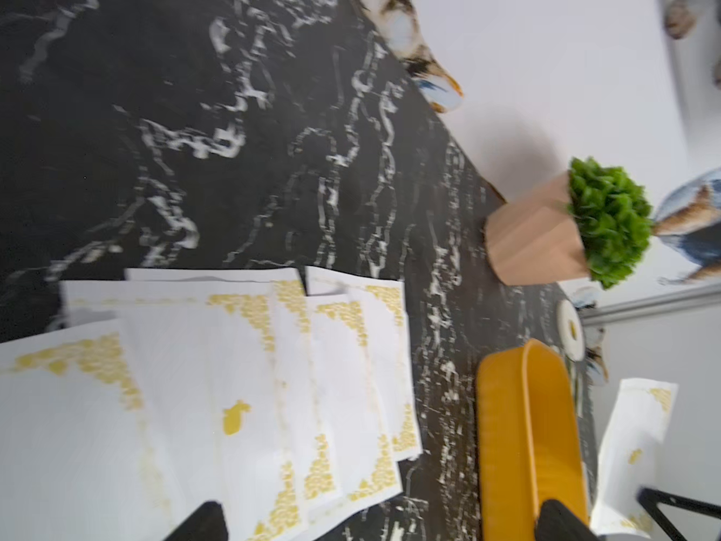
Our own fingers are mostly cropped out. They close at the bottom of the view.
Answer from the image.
the stationery paper at <29, 492> horizontal side vs hand ... left
camera-to-stationery paper at <29, 492> distance ... 6 inches
